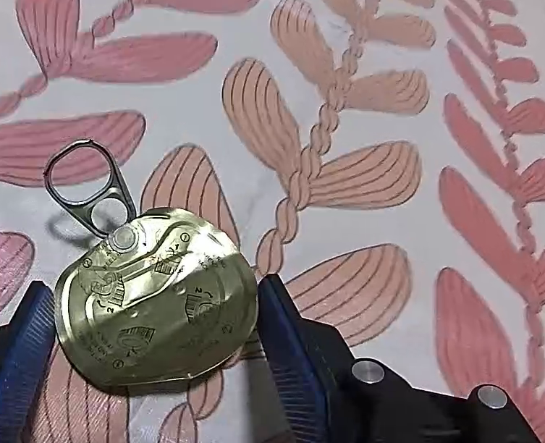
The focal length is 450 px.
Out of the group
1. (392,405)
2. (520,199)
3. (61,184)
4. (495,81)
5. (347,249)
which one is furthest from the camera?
(495,81)

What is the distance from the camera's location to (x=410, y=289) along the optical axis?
0.155 m

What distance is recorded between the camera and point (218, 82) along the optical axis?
0.188 meters

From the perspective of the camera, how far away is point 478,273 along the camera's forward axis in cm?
17.0

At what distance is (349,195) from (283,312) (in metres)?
0.080

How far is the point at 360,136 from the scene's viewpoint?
0.655 ft

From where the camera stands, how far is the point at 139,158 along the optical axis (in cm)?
15.2

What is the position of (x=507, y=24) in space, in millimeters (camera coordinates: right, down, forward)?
(250, -183, 374)

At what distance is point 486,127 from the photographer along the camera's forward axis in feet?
0.815

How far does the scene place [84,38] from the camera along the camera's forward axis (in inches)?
6.85

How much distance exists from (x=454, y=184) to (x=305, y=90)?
84 mm

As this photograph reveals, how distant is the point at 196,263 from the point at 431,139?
0.496ft

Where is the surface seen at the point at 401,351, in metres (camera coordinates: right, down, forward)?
(0.044, 0.042, 0.138)

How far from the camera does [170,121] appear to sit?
166mm

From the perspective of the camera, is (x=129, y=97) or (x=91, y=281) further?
(x=129, y=97)

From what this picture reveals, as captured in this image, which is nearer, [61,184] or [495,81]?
[61,184]

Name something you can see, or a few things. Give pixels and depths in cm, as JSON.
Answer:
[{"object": "gold can lid", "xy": [156, 302], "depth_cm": 11.1}]
